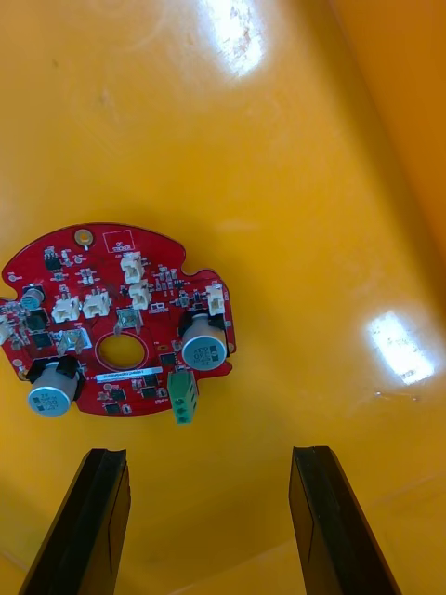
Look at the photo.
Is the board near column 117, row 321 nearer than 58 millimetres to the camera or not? no
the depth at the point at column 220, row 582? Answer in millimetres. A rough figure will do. 208 millimetres
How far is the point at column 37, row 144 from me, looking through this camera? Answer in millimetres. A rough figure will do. 126 millimetres
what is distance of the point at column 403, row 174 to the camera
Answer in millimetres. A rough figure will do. 133 millimetres
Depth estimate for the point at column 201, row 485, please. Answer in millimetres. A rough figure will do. 187 millimetres
